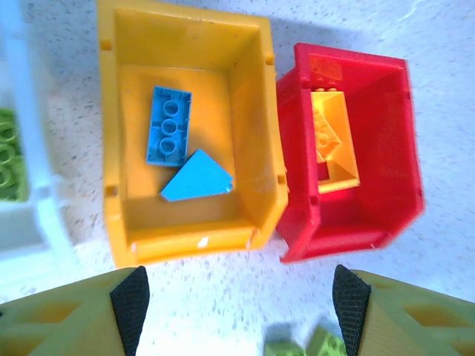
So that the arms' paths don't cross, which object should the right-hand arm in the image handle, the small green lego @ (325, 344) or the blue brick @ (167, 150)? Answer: the small green lego
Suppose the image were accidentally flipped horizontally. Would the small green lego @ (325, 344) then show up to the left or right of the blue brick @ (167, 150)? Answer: left
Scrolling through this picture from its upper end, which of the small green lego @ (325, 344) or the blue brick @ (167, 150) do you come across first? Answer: the blue brick
